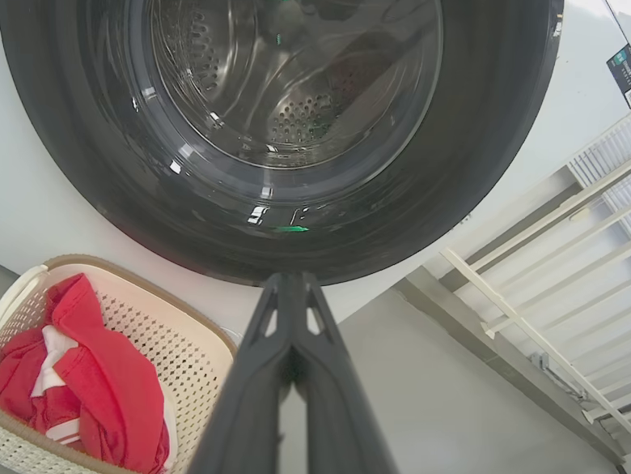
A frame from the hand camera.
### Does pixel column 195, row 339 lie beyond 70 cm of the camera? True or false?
False

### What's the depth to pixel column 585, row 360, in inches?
77 in.

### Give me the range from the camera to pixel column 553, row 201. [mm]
Maybe 1519 mm.

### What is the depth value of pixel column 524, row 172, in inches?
Its depth is about 17 in.

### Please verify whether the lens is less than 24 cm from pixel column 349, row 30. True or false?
False

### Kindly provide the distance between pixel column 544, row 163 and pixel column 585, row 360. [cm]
They're about 195 cm apart.

